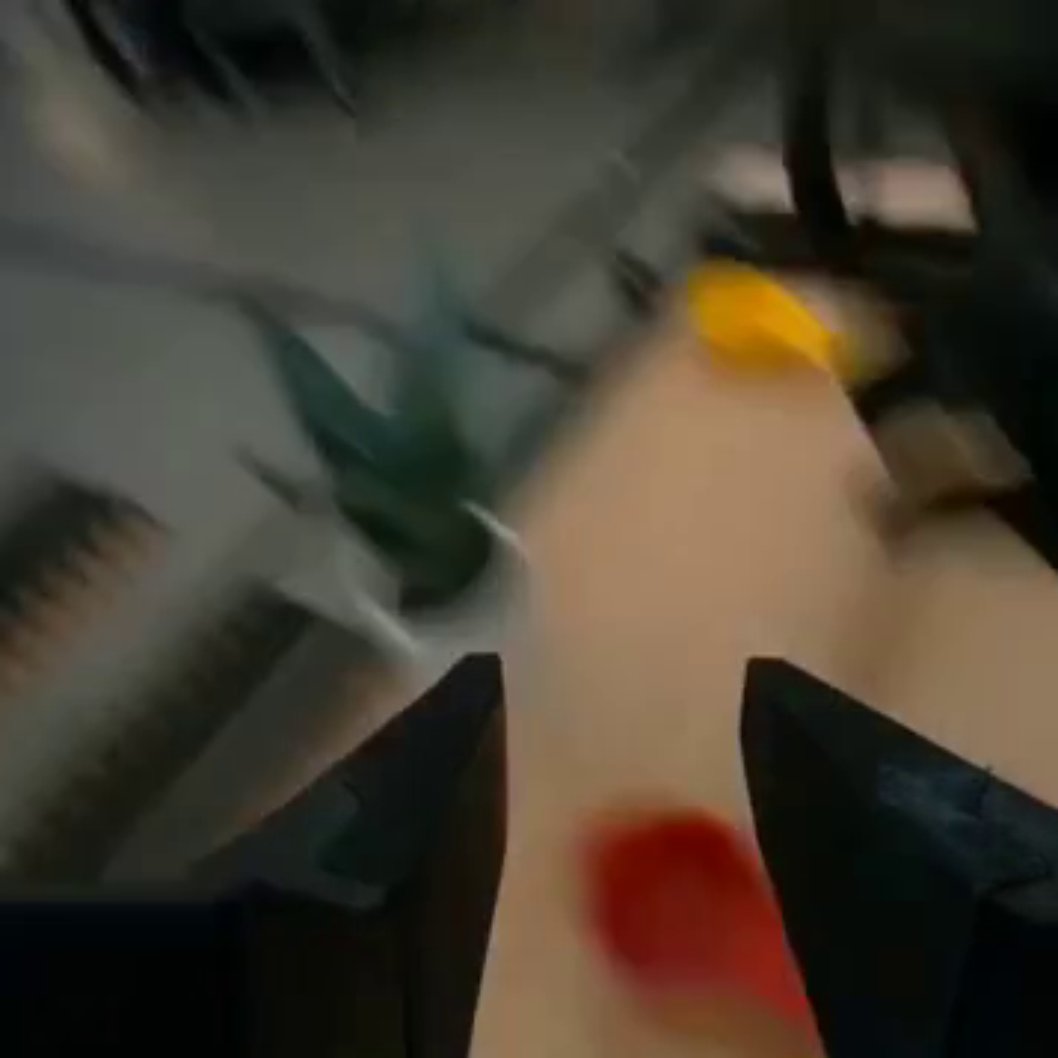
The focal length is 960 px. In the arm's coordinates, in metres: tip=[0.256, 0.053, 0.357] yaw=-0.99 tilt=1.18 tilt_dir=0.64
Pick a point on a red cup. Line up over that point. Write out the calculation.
Red cup: at (680, 908)
Going straight down, the gripper lands: below the image
Gap right in the image ≈ -0.004 m
Gap up in the image ≈ 0.140 m
Image right, in the arm's axes = (cos(yaw), sin(yaw)) = (cos(-0.99), sin(-0.99)) = (0.549, -0.836)
Image up, in the arm's axes = (-sin(yaw), cos(yaw)) = (0.836, 0.549)
Move = gap right × image right + gap up × image up = -0.004 × (0.549, -0.836) + 0.140 × (0.836, 0.549) = (0.115, 0.080) m
Goal = tip + move = (0.256, 0.053) + (0.115, 0.080) = (0.371, 0.133) m
Length of the move = √(0.115² + 0.080²) = 0.140 m
Lined up to begin with (within 0.02 m)? 0.140 ≥ 0.02, so no
